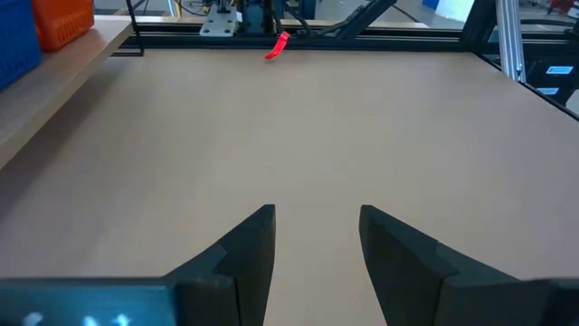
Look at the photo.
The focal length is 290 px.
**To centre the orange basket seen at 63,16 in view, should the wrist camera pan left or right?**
Left

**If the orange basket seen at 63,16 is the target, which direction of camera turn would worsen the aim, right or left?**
Right

